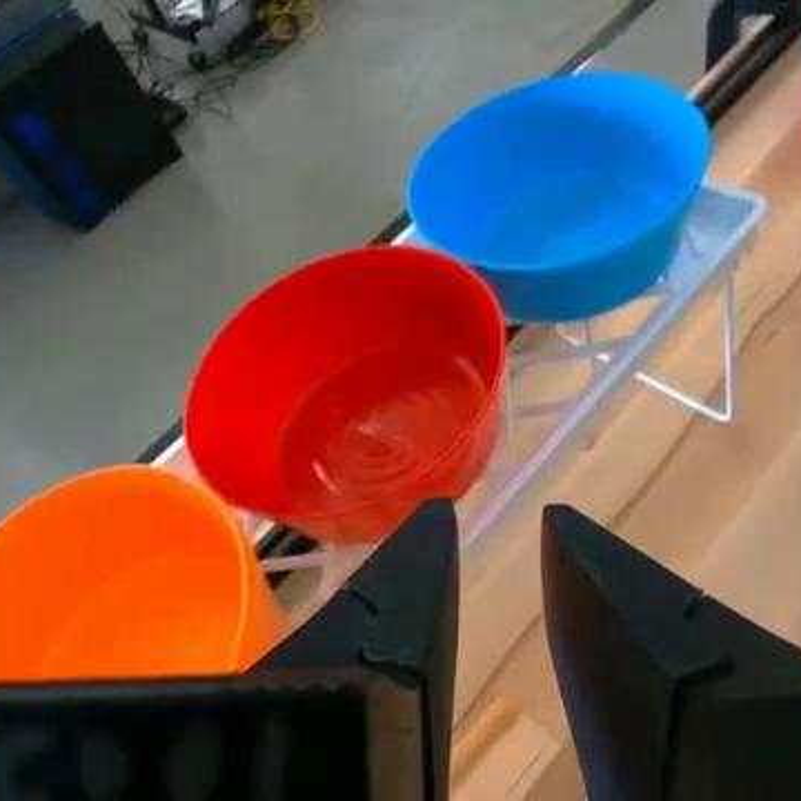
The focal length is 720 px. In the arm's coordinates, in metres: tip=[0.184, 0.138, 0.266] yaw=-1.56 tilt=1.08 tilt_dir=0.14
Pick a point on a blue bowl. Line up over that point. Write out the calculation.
Blue bowl: pixel (566, 188)
Where the gripper would land: below the picture
Gap right in the picture ~ 0.025 m
Gap up in the picture ~ 0.241 m
Picture right, in the arm's axes = (cos(yaw), sin(yaw)) = (cos(-1.56), sin(-1.56)) = (0.011, -1.000)
Picture up, in the arm's axes = (-sin(yaw), cos(yaw)) = (1.000, 0.011)
Move = gap right * picture right + gap up * picture up = 0.025 * (0.011, -1.000) + 0.241 * (1.000, 0.011) = (0.241, -0.022) m
Goal = tip + move = (0.184, 0.138) + (0.241, -0.022) = (0.425, 0.116) m
Distance to move = sqrt(0.241**2 + (-0.022)**2) = 0.242 m
Lined up to begin with (within 0.02 m)? 0.242 >= 0.02, so no
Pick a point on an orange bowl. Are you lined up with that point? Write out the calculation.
Orange bowl: pixel (90, 581)
Where the gripper would land: below the picture
Gap right in the picture ~ -0.162 m
Gap up in the picture ~ 0.061 m
Picture right, in the arm's axes = (cos(yaw), sin(yaw)) = (cos(-1.56), sin(-1.56)) = (0.011, -1.000)
Picture up, in the arm's axes = (-sin(yaw), cos(yaw)) = (1.000, 0.011)
Move = gap right * picture right + gap up * picture up = -0.162 * (0.011, -1.000) + 0.061 * (1.000, 0.011) = (0.059, 0.163) m
Goal = tip + move = (0.184, 0.138) + (0.059, 0.163) = (0.243, 0.301) m
Distance to move = sqrt(0.059**2 + 0.163**2) = 0.173 m
Lined up (within 0.02 m)? 0.173 >= 0.02, so no
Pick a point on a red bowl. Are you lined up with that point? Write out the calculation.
Red bowl: pixel (357, 401)
Where the gripper would land: below the picture
Gap right in the picture ~ -0.075 m
Gap up in the picture ~ 0.139 m
Picture right, in the arm's axes = (cos(yaw), sin(yaw)) = (cos(-1.56), sin(-1.56)) = (0.011, -1.000)
Picture up, in the arm's axes = (-sin(yaw), cos(yaw)) = (1.000, 0.011)
Move = gap right * picture right + gap up * picture up = -0.075 * (0.011, -1.000) + 0.139 * (1.000, 0.011) = (0.138, 0.077) m
Goal = tip + move = (0.184, 0.138) + (0.138, 0.077) = (0.322, 0.215) m
Distance to move = sqrt(0.138**2 + 0.077**2) = 0.158 m
Lined up (within 0.02 m)? 0.158 >= 0.02, so no
